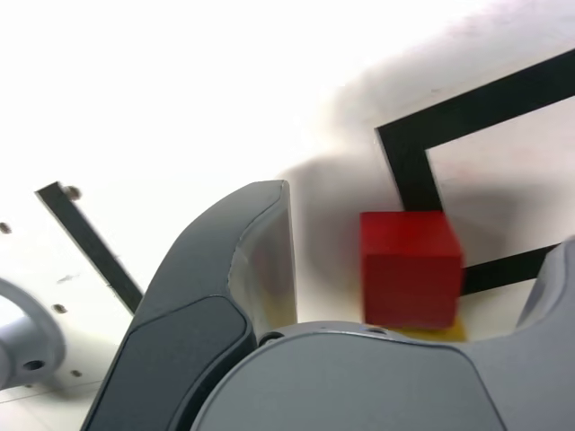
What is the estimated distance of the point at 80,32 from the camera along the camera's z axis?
0.160 metres

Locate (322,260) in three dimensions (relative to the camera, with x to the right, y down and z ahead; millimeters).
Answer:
(21, 25, 196)

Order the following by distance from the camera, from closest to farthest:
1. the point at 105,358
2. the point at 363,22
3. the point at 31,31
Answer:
1. the point at 363,22
2. the point at 31,31
3. the point at 105,358

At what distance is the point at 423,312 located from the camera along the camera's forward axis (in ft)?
0.489

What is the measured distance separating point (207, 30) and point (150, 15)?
1.04 inches

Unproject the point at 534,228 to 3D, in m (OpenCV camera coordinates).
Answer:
(0.122, 0.006, 0.170)

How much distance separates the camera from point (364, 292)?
150 millimetres

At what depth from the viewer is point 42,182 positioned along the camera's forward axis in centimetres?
20.1

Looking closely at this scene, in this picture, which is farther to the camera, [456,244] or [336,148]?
[336,148]

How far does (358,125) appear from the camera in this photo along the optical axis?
0.524ft

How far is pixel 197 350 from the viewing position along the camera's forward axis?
6.5 cm

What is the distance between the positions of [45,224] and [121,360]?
0.191 metres

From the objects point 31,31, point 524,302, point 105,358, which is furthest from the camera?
point 105,358

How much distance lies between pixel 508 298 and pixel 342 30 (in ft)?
0.534

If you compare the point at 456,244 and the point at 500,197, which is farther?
the point at 500,197

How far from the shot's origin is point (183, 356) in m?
0.064

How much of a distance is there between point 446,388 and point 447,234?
0.367ft

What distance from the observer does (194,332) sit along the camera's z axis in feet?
0.224

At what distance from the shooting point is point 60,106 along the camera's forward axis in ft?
0.583

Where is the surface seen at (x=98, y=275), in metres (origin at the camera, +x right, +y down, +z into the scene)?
(-0.121, 0.039, 0.227)

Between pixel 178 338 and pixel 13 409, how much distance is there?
37.6 centimetres

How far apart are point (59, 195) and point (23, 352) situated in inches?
5.08
